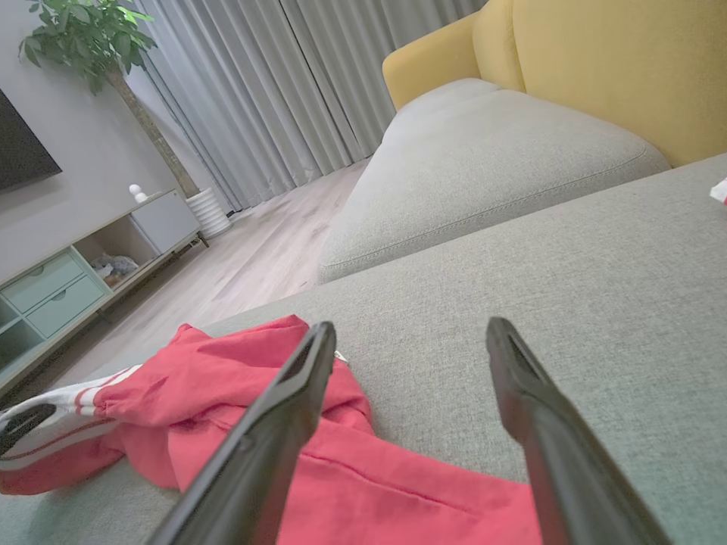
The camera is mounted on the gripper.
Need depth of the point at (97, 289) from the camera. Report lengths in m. ~2.229 metres
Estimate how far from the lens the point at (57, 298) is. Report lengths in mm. ~2026 millimetres
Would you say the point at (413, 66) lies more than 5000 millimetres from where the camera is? No
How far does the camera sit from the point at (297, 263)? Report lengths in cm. ~184.9 centimetres
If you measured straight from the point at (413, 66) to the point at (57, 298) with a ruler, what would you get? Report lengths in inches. ~96.7 inches
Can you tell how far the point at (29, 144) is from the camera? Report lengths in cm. ~240.5 centimetres
